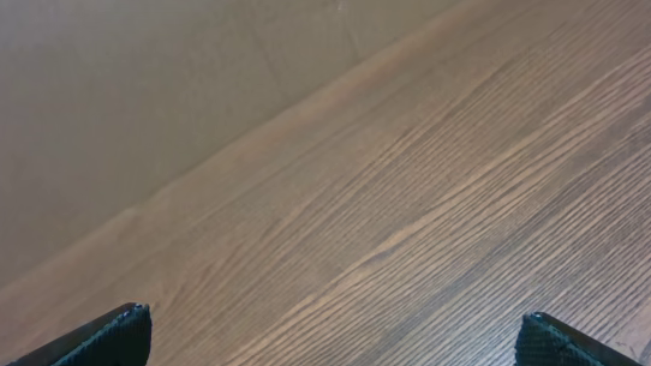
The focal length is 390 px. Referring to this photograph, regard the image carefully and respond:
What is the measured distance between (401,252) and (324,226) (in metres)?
0.092

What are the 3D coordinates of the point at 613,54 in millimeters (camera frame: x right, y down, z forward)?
(309, -138, 406)

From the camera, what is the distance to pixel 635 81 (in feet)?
1.183

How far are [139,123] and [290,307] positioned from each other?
0.387 metres

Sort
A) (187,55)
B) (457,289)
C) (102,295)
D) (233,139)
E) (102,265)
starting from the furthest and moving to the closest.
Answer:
1. (233,139)
2. (187,55)
3. (102,265)
4. (102,295)
5. (457,289)

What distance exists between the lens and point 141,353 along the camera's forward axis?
0.093 meters

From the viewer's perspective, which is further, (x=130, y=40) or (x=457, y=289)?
(x=130, y=40)

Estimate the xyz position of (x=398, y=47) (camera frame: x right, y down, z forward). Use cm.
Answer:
(12.5, -23.2, 66.6)

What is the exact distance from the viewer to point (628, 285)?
0.737ft

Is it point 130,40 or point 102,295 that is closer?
point 102,295

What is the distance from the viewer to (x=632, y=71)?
0.373 m

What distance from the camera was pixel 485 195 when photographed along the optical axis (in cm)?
32.7

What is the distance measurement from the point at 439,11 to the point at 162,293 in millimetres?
651

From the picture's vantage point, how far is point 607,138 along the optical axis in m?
0.320

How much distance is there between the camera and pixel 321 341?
28.2 cm

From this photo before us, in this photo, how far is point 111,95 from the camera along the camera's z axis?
0.536 metres

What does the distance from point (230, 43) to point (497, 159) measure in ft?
1.365

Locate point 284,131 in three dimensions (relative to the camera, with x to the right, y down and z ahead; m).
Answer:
(-0.061, -0.077, 0.586)

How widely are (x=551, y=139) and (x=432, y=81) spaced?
0.693ft

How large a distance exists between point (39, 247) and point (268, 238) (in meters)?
0.387

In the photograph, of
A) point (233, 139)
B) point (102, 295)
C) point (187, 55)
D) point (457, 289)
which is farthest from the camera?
point (233, 139)

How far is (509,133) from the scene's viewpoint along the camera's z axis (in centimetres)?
37.5

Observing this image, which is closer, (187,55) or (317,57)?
(187,55)
